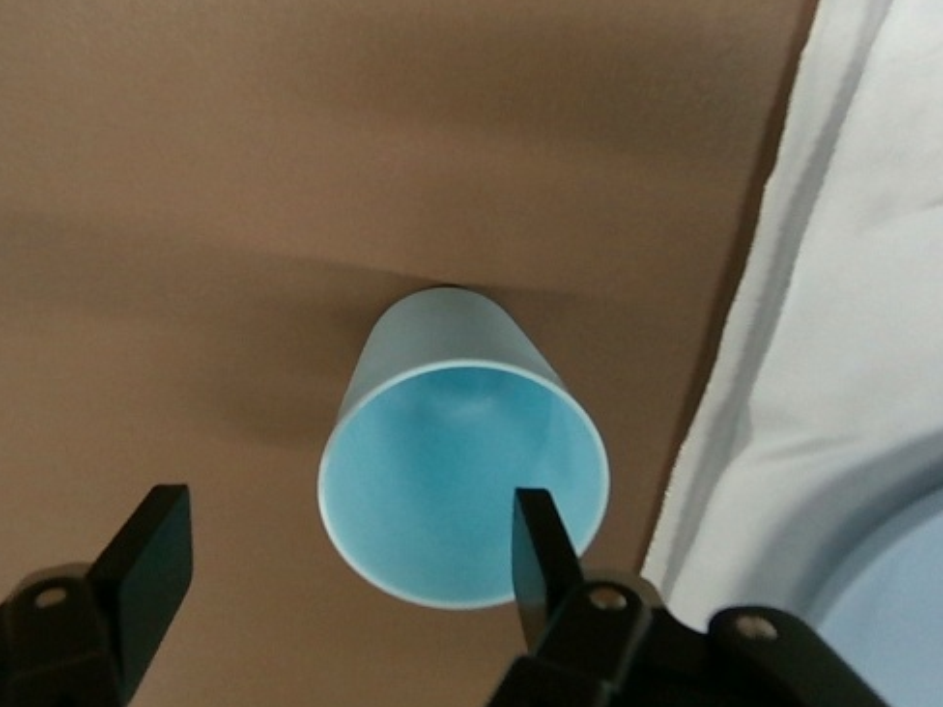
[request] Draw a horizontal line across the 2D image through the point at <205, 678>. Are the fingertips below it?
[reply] No
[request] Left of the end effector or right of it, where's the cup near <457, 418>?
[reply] Right
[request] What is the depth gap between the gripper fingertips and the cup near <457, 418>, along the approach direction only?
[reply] Approximately 5 inches
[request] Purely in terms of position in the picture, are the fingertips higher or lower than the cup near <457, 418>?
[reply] Lower
